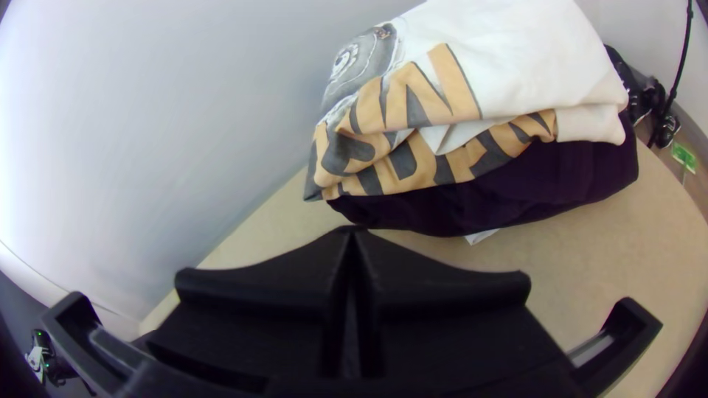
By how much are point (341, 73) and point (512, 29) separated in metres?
0.161

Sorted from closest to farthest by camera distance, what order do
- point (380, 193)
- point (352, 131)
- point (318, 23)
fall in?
point (352, 131) < point (380, 193) < point (318, 23)

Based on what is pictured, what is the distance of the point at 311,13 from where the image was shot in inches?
14.80

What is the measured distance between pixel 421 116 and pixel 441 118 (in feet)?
0.041

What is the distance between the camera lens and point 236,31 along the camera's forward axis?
0.342 metres

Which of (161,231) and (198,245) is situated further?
(198,245)

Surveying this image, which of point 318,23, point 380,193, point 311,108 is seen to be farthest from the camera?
point 311,108

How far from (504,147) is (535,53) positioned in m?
0.072

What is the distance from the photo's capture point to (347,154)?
177 millimetres

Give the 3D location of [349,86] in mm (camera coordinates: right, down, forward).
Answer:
(-5, -72, 212)

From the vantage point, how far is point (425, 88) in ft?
0.504

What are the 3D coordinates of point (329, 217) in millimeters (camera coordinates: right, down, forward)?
(-34, 65, 334)

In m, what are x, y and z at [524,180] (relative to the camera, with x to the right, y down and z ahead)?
(0.132, 0.009, 0.165)

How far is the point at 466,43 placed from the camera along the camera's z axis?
15.5cm

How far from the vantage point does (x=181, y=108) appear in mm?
376

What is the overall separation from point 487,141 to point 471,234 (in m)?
0.098

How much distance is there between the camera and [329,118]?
211 mm

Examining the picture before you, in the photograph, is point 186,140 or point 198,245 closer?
point 186,140

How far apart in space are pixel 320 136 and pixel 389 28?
0.128m

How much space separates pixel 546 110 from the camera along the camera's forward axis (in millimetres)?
131

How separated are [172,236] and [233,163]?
0.296m

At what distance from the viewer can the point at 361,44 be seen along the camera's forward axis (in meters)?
0.237

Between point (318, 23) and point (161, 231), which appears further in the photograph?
point (161, 231)
